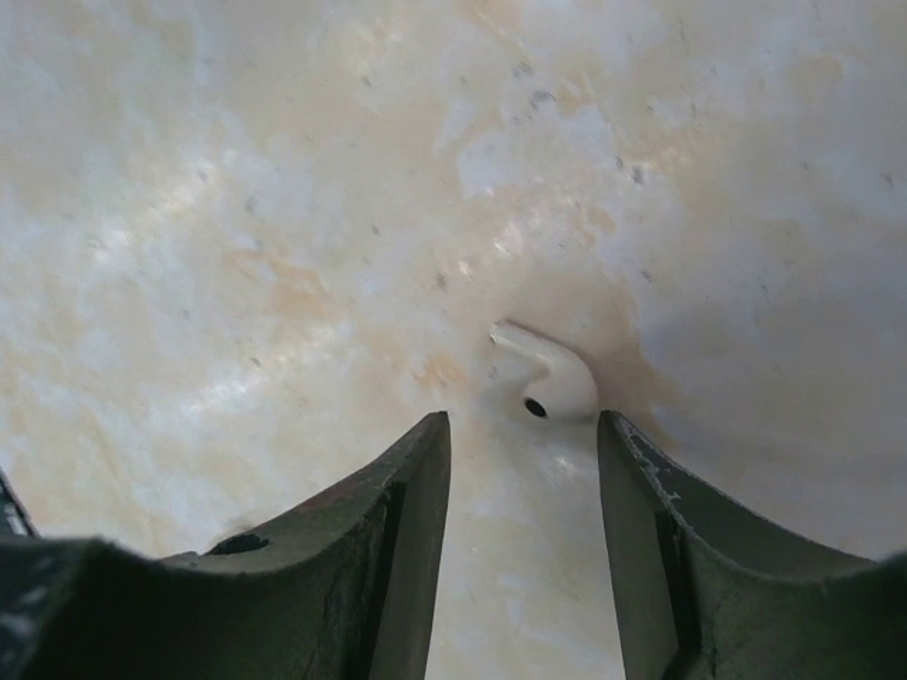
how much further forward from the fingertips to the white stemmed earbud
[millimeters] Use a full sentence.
Along where the gripper points, the separation between its tips and the white stemmed earbud is 9 mm.
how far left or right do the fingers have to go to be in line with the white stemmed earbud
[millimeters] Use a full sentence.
Lining my fingers up with the white stemmed earbud takes a sideways move of 9 mm right.
